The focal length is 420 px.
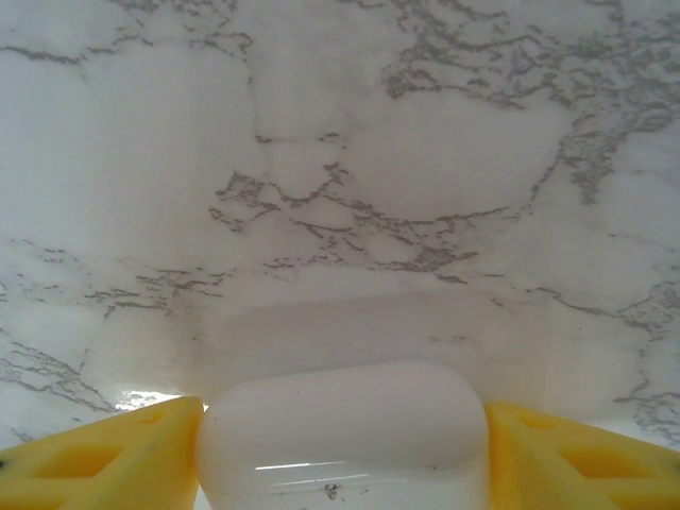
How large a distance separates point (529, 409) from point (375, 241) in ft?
0.150

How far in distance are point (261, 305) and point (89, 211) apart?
1.54 inches

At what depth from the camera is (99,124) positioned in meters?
0.077

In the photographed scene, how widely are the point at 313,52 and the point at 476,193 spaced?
3.9 centimetres

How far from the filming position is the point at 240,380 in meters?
0.092

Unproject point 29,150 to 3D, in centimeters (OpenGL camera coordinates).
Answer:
(-6.0, 2.0, -7.9)

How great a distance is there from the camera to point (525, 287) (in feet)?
0.270

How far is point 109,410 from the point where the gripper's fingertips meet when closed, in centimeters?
5.6

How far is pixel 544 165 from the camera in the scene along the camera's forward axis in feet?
0.246

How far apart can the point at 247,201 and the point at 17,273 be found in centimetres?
5.3

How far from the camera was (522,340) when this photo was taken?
0.282ft

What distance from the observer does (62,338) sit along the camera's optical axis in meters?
0.092

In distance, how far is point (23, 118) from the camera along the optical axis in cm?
7.7

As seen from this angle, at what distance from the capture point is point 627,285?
3.19 inches

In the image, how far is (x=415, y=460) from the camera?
7.7cm

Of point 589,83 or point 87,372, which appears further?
point 87,372

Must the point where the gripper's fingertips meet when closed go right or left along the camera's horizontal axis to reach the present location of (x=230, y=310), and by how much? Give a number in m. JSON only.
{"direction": "left", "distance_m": 0.024}

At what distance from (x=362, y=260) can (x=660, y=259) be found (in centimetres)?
5.7

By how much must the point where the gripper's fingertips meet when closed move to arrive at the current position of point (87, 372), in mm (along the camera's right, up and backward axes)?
(-59, 9, -1)

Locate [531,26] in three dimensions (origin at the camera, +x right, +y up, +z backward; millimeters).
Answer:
(32, 38, -68)

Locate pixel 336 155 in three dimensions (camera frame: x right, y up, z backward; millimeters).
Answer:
(-1, 18, -76)

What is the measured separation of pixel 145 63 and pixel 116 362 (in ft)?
0.209
